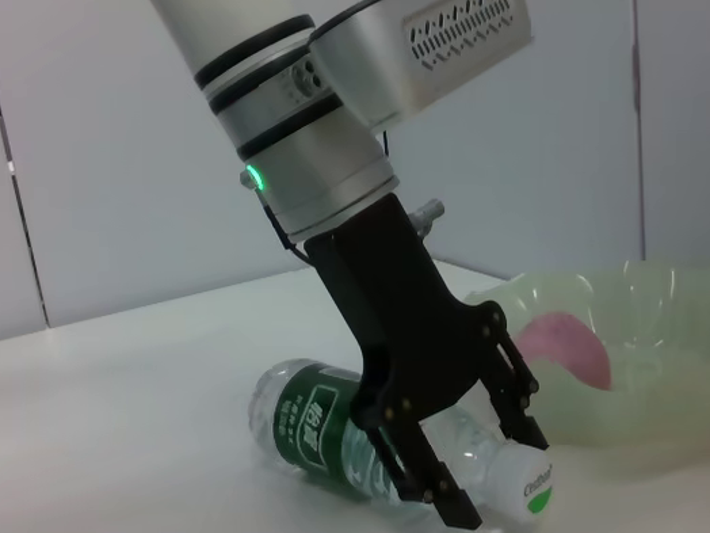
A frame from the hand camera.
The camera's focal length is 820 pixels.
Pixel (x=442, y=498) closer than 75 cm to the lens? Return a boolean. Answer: true
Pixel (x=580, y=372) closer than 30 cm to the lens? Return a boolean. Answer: false
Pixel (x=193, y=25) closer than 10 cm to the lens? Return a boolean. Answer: false
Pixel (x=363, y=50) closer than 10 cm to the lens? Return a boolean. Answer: false
